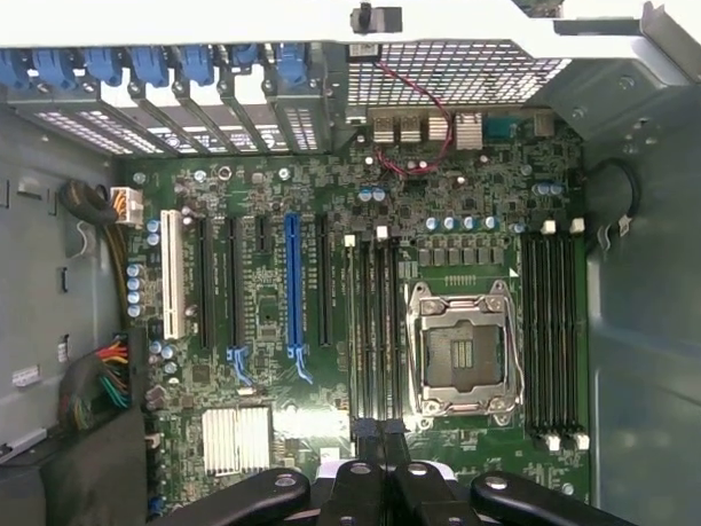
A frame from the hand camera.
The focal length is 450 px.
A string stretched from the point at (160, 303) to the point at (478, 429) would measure 24.3 cm.
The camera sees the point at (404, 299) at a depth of 32.0 cm.
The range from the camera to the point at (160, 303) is 31.8 cm.
